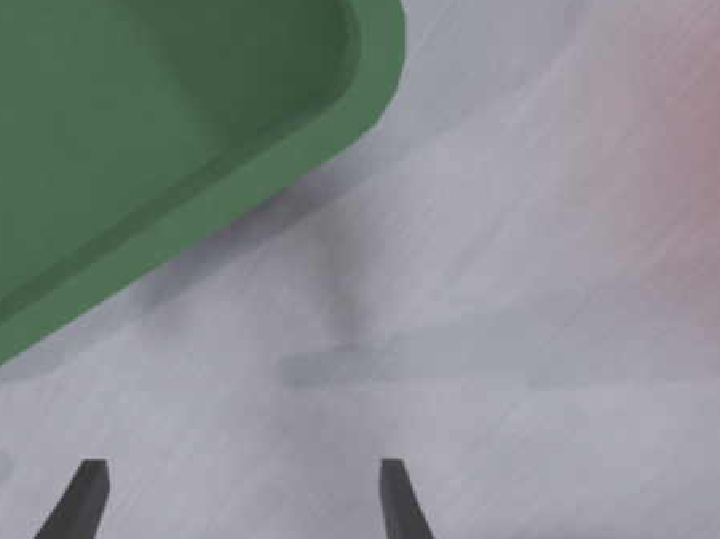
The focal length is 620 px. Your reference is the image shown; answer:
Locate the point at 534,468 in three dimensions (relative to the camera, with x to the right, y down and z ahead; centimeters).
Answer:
(5.4, 6.3, 19.4)

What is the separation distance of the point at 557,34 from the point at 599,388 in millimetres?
98

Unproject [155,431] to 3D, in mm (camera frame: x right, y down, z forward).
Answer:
(-61, 49, 176)

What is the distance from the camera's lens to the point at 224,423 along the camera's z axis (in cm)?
17.7

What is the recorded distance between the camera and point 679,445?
196 mm

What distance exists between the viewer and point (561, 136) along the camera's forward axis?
0.153 metres

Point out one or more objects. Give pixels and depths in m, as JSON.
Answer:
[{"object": "tray", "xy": [5, 123], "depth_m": 0.135}]

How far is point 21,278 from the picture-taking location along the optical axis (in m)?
0.150

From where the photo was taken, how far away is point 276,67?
0.137 m

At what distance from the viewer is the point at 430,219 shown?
0.519ft

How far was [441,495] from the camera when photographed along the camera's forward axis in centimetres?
19.6

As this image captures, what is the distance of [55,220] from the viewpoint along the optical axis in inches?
5.70
